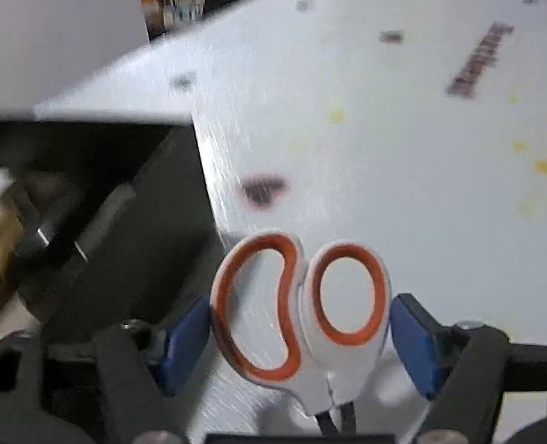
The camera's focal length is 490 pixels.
how far away is point (499, 307) from the camera in this shot
Answer in centimetres.
Answer: 20.9 cm
From the camera, how far is the table at pixel (490, 136) in centimetres?
Answer: 31.9 cm
Camera distance of point (12, 123) in centimetres?
Answer: 27.2 cm
Of the black box at pixel (137, 226) and point (65, 221), which has the smaller depth?
Answer: the black box at pixel (137, 226)
What is the distance between the camera and point (69, 252) in centimetres?
Answer: 23.0 cm
Point (6, 72) from point (65, 221), distance in centimetres?
Answer: 107.5 cm
Do you think point (341, 138) or point (6, 72) is closer to the camera?
Answer: point (341, 138)
